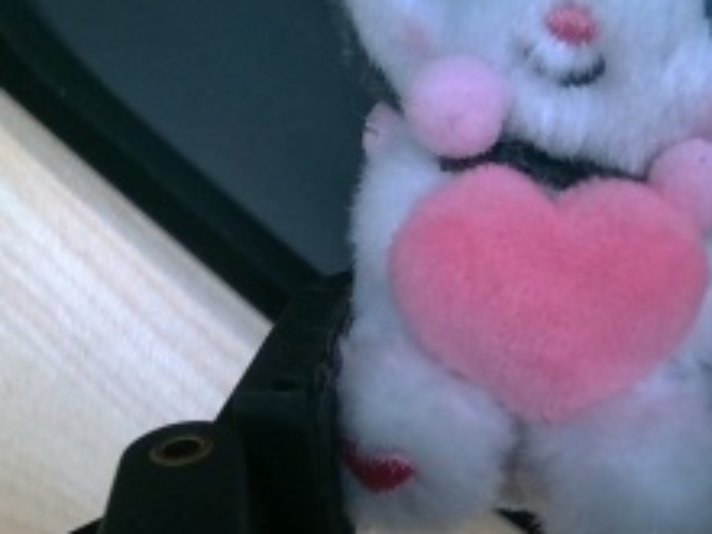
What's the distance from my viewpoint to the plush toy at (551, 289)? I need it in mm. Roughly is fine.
approximately 59 mm
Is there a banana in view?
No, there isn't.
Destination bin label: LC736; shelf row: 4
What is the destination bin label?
The destination bin label is LC736.
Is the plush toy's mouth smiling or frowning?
Smiling
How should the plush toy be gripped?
Grip it gently around its body, without pulling on any attached parts.
